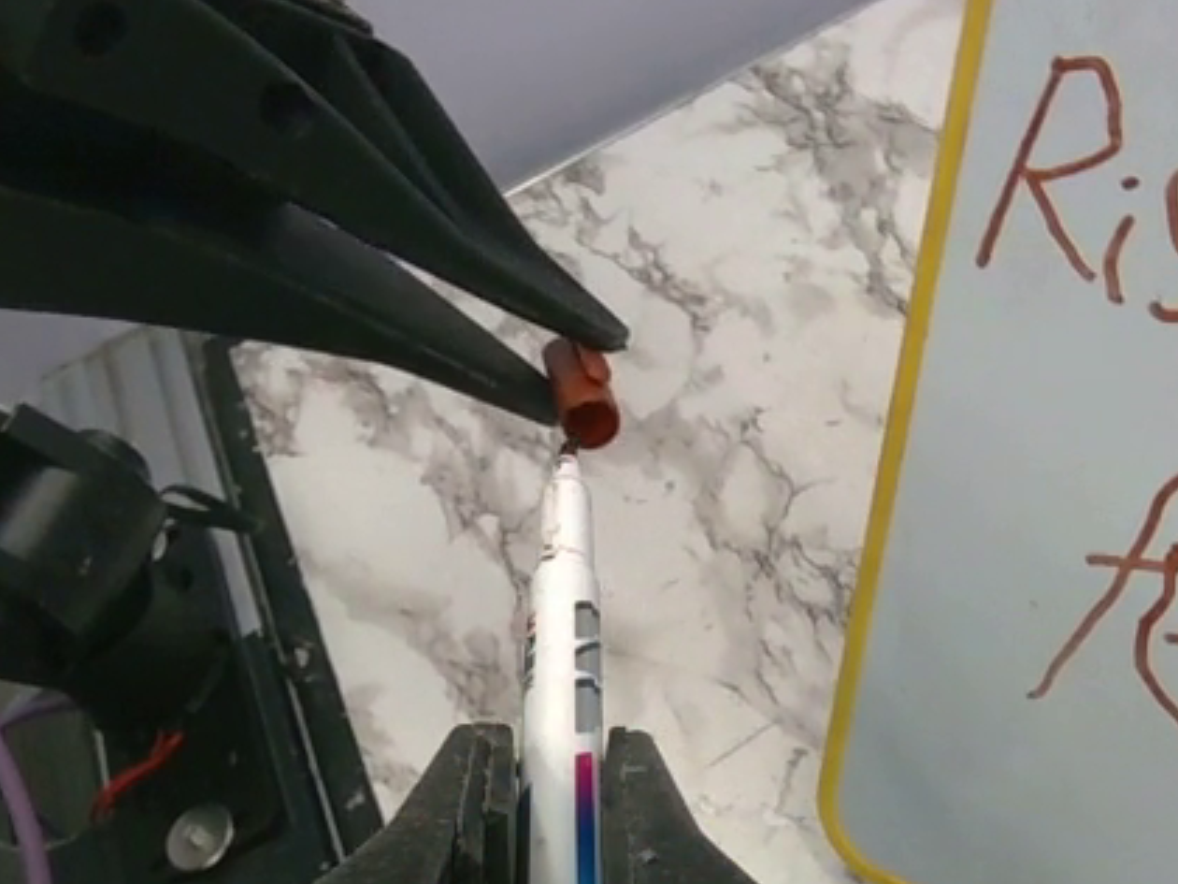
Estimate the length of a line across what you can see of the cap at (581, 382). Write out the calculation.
Real size ≈ 2.1 cm
Edge pixels: (573, 343), (595, 448)
Apparent size = √((595 − 573)² + (448 − 343)²) = 107 px
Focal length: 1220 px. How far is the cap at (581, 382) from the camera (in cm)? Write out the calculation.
Distance = focal length × real size ÷ apparent size = 1220 × 2.1 ÷ 107 = 23.9 cm
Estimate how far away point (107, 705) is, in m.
0.507
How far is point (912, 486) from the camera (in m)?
0.331
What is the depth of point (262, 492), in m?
0.612
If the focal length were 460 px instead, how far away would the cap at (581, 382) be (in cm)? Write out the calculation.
Distance = focal length × real size ÷ apparent size = 460 × 2.1 ÷ 107 = 9.0 cm
